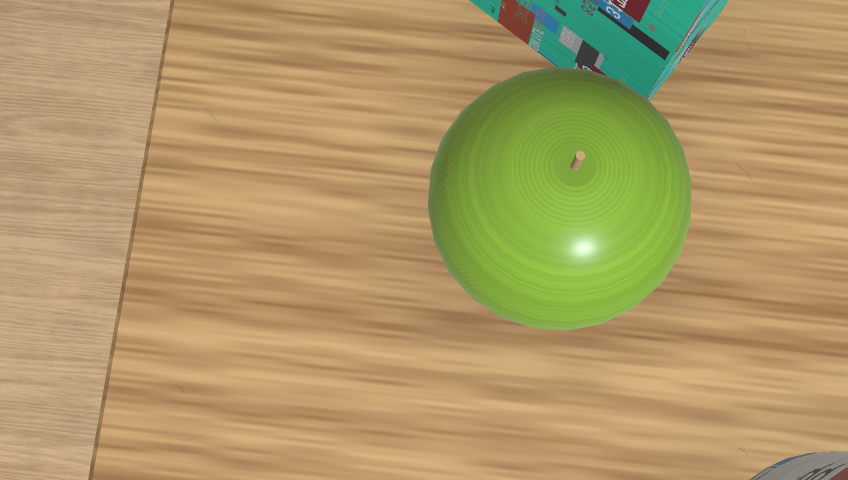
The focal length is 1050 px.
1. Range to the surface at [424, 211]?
36.0cm
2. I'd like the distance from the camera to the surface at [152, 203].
36.0cm
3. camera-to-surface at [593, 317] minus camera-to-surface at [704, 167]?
-5.7cm
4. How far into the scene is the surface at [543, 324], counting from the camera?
31.0cm
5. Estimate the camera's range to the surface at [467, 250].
30.0cm
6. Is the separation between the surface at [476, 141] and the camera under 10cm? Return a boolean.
false
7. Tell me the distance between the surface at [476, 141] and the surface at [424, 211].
6.6cm
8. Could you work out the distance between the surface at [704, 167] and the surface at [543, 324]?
9.6cm
